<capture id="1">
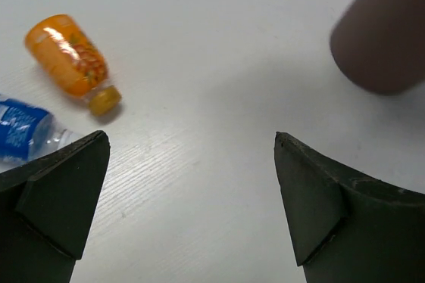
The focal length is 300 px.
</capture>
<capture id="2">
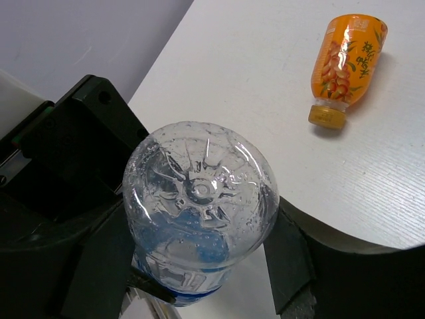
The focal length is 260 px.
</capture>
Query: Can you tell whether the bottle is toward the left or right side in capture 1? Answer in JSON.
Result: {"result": "left"}
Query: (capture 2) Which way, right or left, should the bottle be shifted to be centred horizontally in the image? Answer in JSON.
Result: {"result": "left"}
